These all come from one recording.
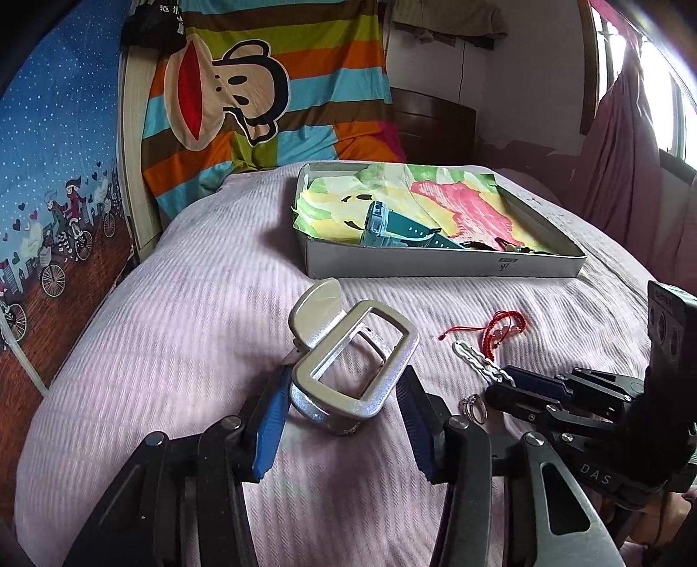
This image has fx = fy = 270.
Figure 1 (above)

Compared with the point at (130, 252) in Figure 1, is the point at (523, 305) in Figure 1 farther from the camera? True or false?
false
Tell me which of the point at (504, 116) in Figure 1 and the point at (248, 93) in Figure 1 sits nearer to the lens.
the point at (248, 93) in Figure 1
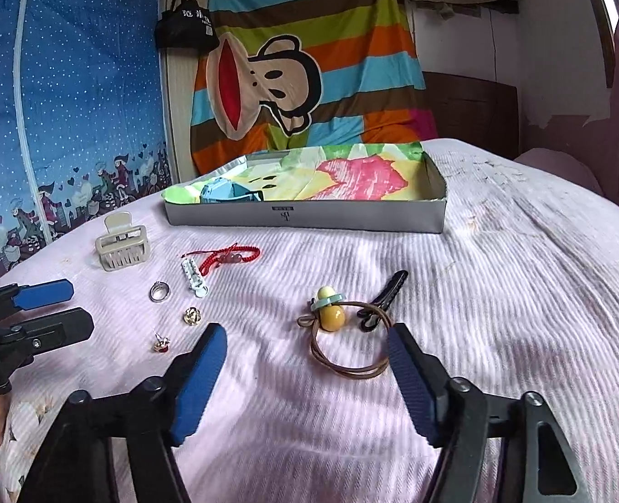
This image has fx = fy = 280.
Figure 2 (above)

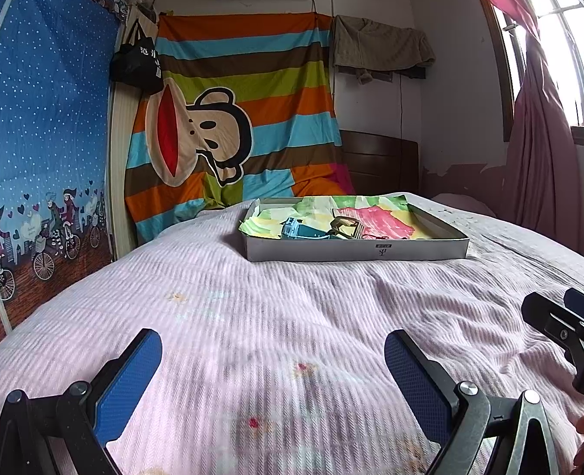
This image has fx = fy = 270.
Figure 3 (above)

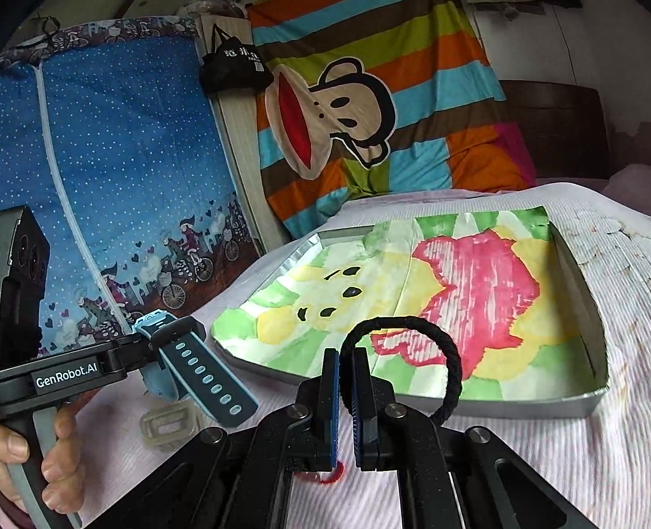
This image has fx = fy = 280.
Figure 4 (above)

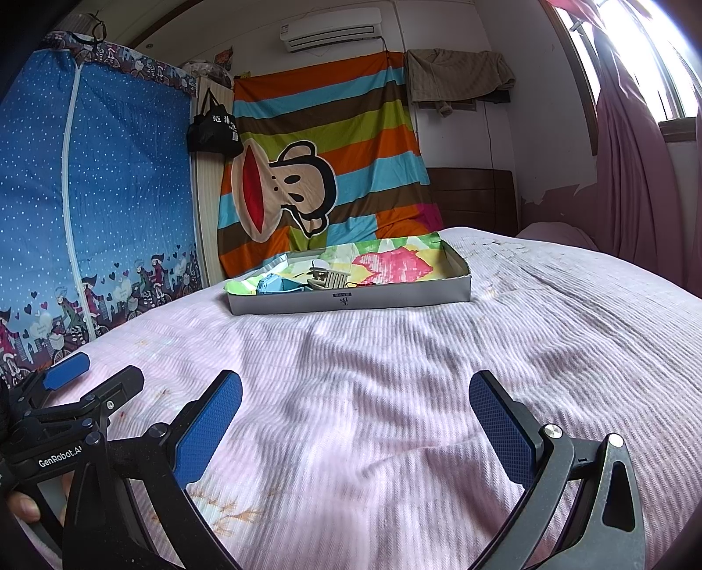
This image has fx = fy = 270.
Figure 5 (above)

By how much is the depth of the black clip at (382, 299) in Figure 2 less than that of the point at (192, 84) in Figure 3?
1.243m
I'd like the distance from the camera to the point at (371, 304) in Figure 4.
0.293m
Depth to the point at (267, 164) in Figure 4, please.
1.381m
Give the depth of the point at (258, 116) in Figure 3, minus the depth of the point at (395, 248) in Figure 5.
1.026m
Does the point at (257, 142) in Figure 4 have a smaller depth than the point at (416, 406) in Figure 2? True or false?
false
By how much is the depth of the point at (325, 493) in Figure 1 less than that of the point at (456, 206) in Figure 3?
1.060m
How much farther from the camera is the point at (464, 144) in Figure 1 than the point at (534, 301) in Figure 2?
1.282m
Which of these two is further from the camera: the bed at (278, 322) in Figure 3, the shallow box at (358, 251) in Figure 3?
the shallow box
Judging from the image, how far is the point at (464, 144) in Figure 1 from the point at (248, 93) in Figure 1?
1.355m
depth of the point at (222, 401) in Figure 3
0.117m
